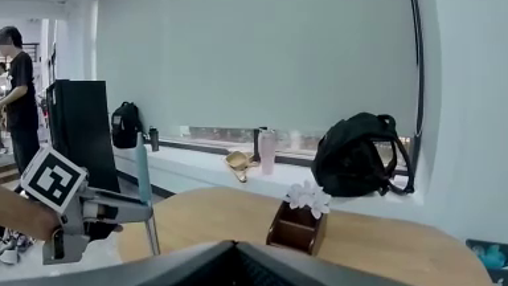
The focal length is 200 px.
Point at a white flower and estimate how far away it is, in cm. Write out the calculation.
Position in the image: (308, 196)
Edges: (289, 189), (329, 205)
Size in pixels = √((329 − 289)² + (205 − 189)²) = 43 px
Real size ≈ 10.5 cm
Depth = focal length × real size / size in pixels = 200 × 10.5 / 43 = 48.8 cm
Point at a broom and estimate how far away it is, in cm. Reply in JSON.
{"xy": [144, 171], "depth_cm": 31.7}
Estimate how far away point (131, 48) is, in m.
1.850
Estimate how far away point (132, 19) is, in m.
1.755
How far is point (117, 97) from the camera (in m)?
2.207
